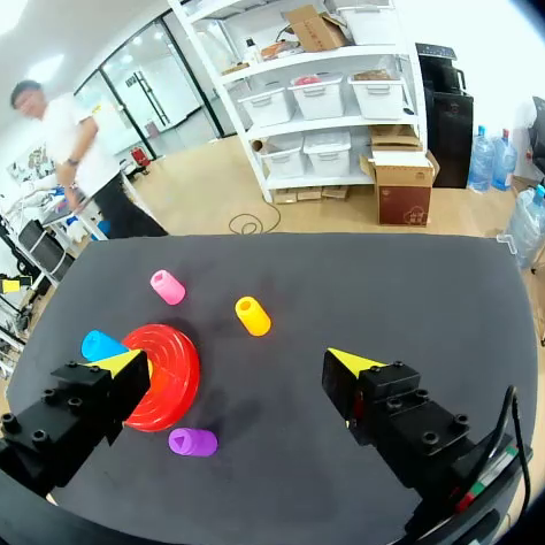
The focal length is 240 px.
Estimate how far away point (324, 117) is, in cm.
117.5
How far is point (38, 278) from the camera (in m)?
2.253
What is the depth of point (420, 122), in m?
0.935
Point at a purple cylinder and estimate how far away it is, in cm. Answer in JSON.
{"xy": [186, 442], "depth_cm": 20.2}
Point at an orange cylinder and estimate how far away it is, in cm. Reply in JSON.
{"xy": [248, 309], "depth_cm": 29.1}
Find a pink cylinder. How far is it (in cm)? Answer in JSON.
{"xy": [167, 286], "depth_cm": 39.0}
